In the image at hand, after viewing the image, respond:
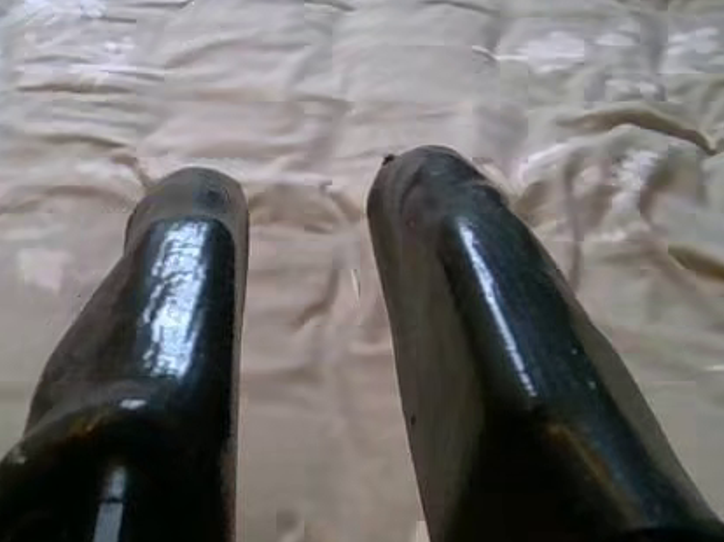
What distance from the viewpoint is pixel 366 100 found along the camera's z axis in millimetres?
563

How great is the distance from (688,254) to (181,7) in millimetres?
451

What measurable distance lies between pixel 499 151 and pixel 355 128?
4.25 inches

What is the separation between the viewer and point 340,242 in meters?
0.471

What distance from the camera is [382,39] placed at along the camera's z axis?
2.008ft

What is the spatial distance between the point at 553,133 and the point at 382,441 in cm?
28.9

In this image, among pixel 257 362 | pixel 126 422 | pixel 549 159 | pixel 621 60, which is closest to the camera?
pixel 126 422

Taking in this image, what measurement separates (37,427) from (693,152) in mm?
570

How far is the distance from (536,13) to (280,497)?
499 mm

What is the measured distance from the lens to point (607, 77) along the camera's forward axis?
60.9cm

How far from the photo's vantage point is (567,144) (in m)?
0.543

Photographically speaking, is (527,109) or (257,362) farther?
(527,109)

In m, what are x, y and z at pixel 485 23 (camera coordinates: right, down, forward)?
(0.108, -0.219, 0.642)

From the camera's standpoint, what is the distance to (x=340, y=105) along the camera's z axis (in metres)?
0.556

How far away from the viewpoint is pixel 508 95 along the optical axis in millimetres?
583

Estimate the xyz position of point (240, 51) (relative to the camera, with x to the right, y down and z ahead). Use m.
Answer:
(-0.102, -0.182, 0.584)

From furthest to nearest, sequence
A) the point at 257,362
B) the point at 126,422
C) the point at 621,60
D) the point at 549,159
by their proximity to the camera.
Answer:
the point at 621,60 → the point at 549,159 → the point at 257,362 → the point at 126,422

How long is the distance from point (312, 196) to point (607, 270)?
202mm

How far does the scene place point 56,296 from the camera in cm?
42.4

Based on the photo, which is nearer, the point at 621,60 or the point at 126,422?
the point at 126,422

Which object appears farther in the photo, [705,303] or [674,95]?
[674,95]

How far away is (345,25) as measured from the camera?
0.619 meters

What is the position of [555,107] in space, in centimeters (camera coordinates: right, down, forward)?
(15.1, -12.9, 57.6)
